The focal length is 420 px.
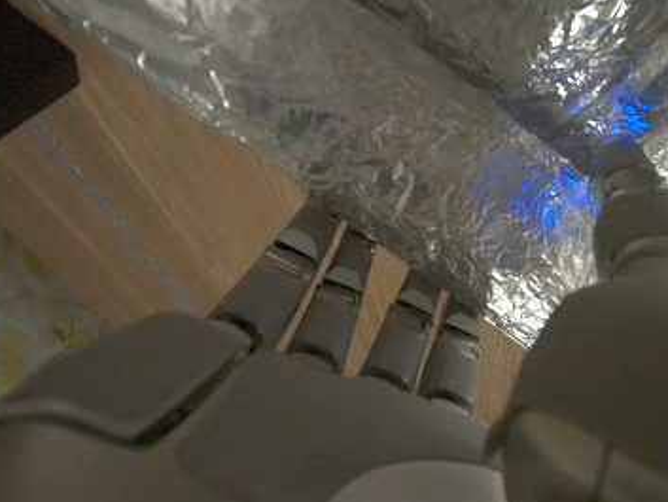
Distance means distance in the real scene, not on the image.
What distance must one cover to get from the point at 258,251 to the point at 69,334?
17.81 inches

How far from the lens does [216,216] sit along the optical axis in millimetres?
309

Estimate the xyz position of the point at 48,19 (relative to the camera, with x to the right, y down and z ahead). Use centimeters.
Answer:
(-13.8, -10.5, 24.7)

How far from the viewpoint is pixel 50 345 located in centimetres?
61.3

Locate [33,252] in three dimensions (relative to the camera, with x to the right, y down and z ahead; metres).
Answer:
(-0.363, 0.005, 0.598)

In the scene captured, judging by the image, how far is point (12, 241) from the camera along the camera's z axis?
580 millimetres

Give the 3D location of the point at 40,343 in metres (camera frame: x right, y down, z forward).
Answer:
(-0.361, 0.111, 0.602)

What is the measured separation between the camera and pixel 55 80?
10.03 inches

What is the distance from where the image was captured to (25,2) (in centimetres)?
24.8

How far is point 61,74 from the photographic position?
256mm

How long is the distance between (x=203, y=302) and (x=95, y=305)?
0.304m

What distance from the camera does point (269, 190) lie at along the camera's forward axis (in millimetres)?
255

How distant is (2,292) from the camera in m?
0.566

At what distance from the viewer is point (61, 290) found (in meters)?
0.632

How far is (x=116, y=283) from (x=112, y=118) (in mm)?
295

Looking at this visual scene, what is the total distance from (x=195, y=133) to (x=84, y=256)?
0.334 m
